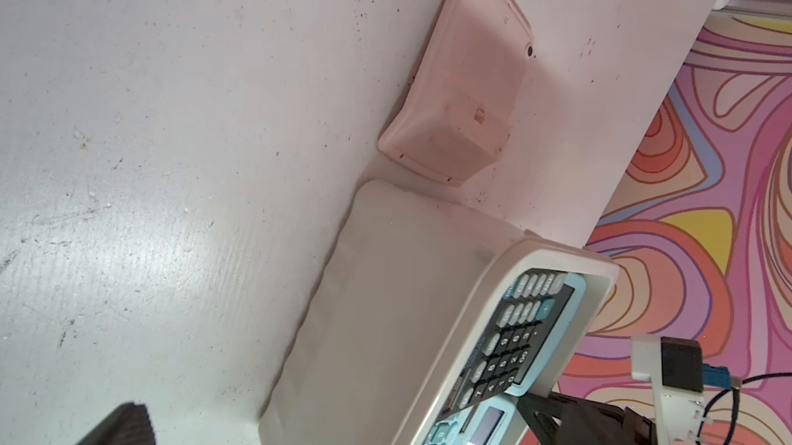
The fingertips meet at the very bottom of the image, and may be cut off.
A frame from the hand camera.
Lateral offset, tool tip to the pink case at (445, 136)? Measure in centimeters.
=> 5.4 centimeters to the right
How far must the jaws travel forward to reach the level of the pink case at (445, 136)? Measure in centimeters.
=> approx. 23.1 centimeters
